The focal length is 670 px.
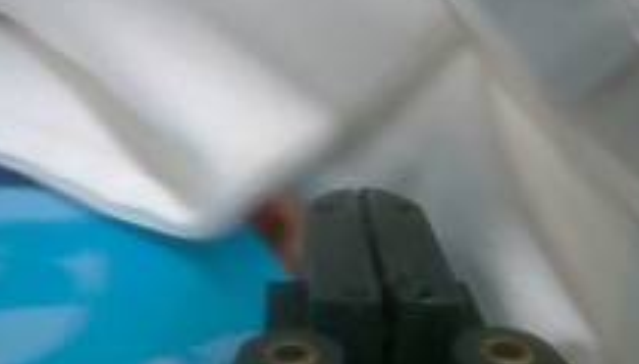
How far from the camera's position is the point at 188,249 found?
5.00 inches

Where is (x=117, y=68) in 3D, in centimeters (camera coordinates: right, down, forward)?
(-4.5, -2.5, 14.7)

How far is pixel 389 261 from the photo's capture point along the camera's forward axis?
0.086 m

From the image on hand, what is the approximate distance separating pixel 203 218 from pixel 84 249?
26 mm

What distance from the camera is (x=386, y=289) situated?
0.081 metres

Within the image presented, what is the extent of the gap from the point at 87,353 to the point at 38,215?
0.033 metres

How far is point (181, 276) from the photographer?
126mm

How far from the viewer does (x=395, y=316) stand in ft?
0.255

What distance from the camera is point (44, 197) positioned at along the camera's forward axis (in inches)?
5.19

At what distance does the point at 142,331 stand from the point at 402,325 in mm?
58

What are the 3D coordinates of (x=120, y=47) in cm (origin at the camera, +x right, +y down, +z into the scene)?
(-4.5, -3.0, 14.8)

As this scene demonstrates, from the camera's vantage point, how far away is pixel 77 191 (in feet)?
0.436

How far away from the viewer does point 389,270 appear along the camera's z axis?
8.4cm

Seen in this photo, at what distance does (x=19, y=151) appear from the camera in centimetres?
13.7

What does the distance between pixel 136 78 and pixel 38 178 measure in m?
0.030

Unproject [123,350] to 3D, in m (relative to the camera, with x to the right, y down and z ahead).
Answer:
(-0.034, 0.029, 0.113)
